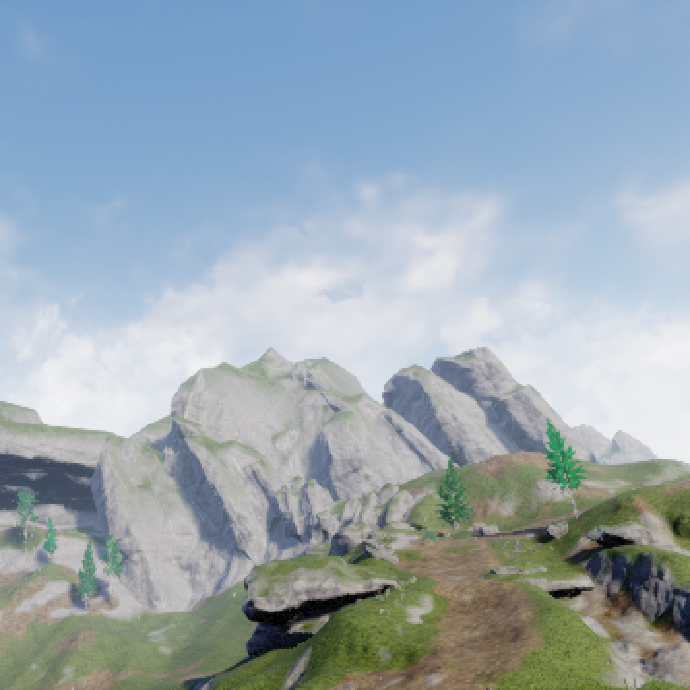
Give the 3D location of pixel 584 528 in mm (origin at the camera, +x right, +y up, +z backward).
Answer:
(22367, -18116, -63652)

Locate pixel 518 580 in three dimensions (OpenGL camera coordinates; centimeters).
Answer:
(1284, -1843, -4956)

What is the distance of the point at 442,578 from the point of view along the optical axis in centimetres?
5270

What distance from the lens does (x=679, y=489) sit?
64.3 meters

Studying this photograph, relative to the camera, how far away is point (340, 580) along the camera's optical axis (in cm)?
5230

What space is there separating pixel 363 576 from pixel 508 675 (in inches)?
917

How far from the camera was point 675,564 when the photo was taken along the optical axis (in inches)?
1841

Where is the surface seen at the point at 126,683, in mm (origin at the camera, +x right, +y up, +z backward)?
(-27041, -42019, -70463)

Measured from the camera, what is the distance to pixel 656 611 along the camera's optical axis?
1758 inches

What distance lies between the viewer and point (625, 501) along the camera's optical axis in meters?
64.0

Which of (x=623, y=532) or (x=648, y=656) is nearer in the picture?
(x=648, y=656)

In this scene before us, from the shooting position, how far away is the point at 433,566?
59.2 m

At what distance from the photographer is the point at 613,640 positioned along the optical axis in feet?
137

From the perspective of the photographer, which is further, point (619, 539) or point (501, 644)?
point (619, 539)

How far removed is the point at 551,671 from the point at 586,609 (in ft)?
56.4

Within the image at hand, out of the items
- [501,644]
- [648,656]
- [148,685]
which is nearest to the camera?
[501,644]

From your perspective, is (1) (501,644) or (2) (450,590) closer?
(1) (501,644)

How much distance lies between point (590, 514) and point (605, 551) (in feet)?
38.3

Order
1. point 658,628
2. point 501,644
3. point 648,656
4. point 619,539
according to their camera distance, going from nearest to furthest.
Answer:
point 501,644 < point 648,656 < point 658,628 < point 619,539

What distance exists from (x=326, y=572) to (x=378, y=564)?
9.55 meters

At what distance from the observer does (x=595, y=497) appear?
83.6 metres

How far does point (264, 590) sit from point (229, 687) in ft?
28.5

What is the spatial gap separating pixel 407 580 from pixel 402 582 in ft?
8.71
